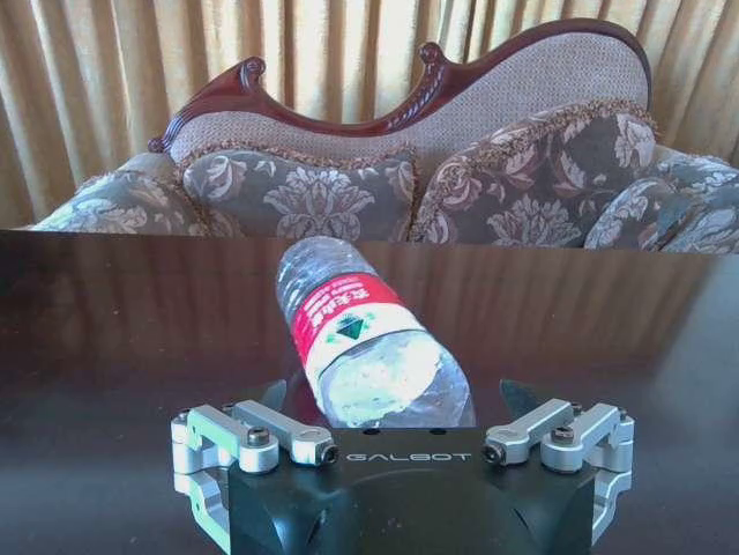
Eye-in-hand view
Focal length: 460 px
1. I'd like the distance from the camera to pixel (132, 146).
about 2.01 meters
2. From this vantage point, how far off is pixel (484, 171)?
about 1.35 meters
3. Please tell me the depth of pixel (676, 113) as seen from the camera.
about 2.15 meters
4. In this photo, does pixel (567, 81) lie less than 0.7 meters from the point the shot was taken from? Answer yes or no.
no
